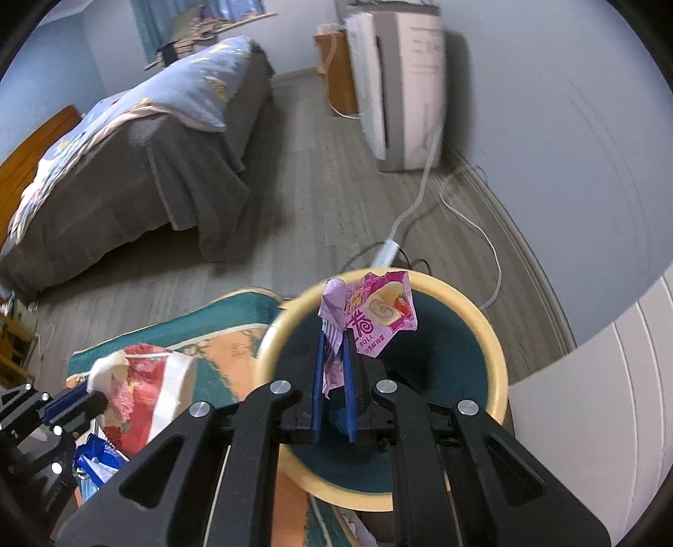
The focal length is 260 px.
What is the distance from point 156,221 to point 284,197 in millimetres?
439

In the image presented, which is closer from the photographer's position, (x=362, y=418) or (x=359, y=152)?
(x=362, y=418)

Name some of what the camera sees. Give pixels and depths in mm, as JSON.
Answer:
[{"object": "pink snack wrapper", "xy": [370, 304], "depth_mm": 140}]

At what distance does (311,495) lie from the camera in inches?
7.94

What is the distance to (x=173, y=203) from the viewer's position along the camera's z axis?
22.15 inches

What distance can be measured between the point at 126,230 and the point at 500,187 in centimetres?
115.1

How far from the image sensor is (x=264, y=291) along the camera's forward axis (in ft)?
1.211

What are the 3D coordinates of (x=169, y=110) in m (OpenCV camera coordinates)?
(-0.413, -0.416, 0.455)

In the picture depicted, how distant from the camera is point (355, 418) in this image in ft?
0.224

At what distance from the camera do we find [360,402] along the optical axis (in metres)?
0.074

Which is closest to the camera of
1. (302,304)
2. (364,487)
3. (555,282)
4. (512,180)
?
(364,487)

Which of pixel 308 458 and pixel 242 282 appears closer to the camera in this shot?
pixel 308 458

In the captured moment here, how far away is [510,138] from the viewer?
0.456 m

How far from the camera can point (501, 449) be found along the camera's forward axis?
47 millimetres

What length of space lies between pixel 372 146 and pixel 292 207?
38.8cm

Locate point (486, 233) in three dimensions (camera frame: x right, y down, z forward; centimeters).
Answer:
(43.2, -11.8, 63.1)

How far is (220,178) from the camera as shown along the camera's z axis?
0.680m
